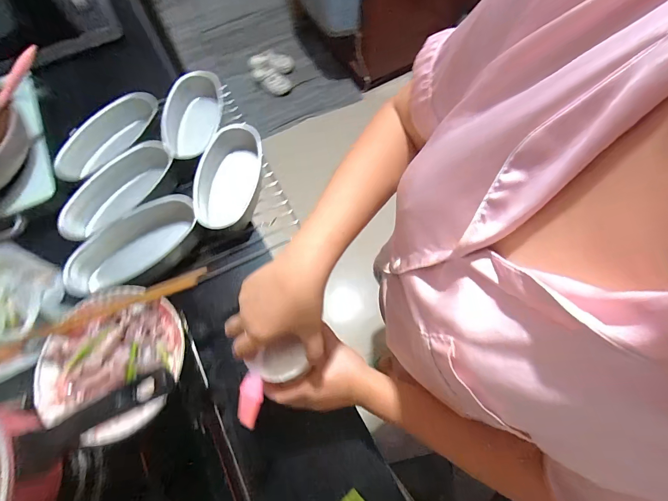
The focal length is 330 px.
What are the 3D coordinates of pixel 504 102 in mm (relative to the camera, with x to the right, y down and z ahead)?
(112, -97, 219)

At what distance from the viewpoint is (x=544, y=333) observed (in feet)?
0.620

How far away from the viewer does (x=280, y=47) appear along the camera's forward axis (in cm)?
200.1

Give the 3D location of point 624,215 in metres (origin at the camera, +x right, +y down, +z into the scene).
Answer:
(0.144, -0.018, 0.165)

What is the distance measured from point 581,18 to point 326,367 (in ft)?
1.274

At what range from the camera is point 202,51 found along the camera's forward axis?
2048 mm

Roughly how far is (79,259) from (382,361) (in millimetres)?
1020

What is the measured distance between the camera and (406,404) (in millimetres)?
403

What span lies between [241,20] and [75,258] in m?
2.175

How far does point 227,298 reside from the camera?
1.931ft

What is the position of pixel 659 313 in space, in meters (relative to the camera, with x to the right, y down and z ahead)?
(0.145, 0.028, 0.148)

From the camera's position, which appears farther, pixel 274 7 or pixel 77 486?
pixel 274 7

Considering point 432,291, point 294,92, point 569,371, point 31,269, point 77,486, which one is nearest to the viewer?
point 569,371

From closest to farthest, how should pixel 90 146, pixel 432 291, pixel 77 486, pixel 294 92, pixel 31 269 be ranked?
1. pixel 432 291
2. pixel 77 486
3. pixel 31 269
4. pixel 90 146
5. pixel 294 92

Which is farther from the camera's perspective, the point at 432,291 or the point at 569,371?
the point at 432,291

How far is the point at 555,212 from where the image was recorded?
0.654 ft

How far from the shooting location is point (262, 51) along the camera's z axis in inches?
79.17

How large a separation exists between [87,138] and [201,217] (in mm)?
301

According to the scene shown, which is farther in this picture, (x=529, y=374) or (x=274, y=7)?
(x=274, y=7)

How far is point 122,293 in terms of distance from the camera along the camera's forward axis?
17.93 inches

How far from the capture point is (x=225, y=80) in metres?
1.913

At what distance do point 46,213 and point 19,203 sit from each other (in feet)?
0.152

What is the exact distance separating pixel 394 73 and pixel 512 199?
1835mm
